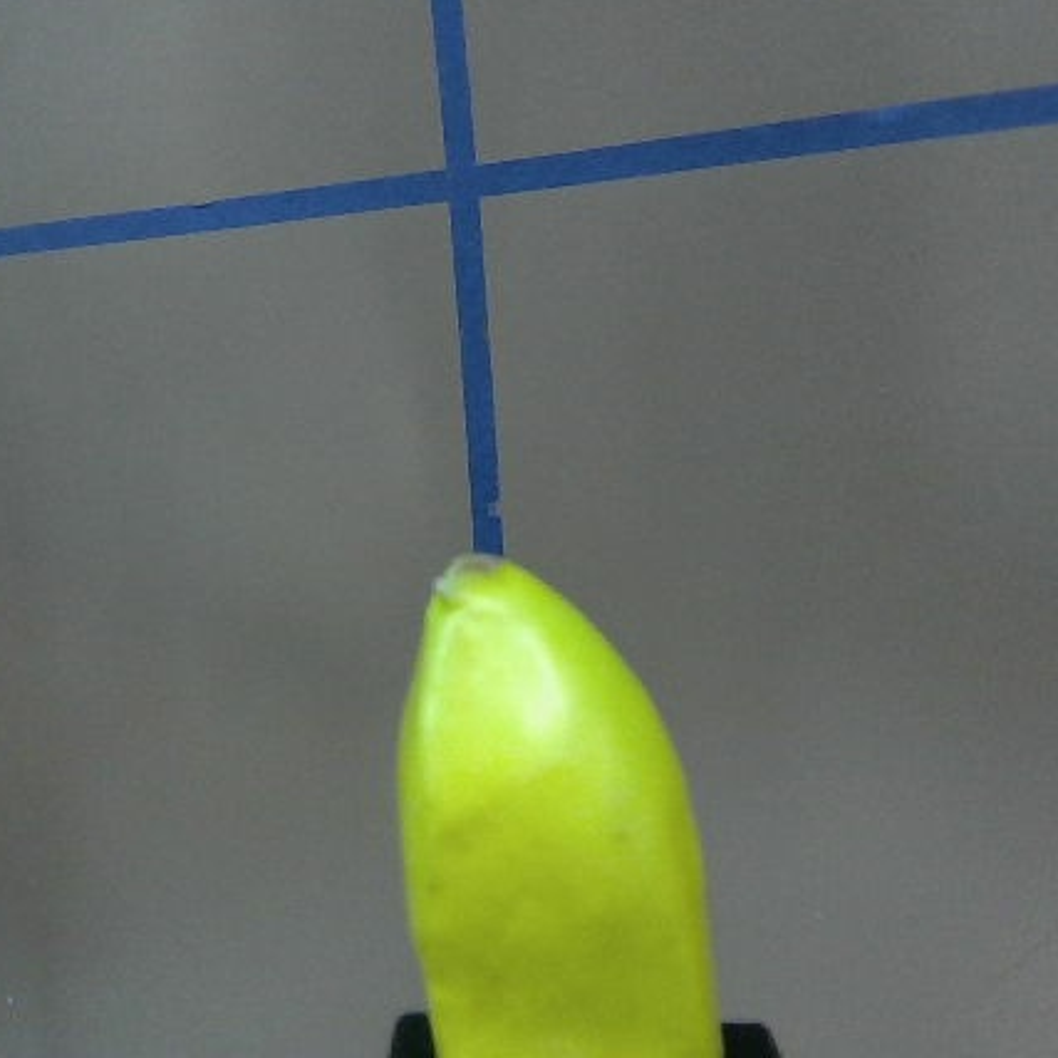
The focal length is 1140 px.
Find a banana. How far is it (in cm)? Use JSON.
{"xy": [558, 910], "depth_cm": 12.0}
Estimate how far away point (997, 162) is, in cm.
30.8
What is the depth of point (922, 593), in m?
0.326
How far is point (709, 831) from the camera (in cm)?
35.5
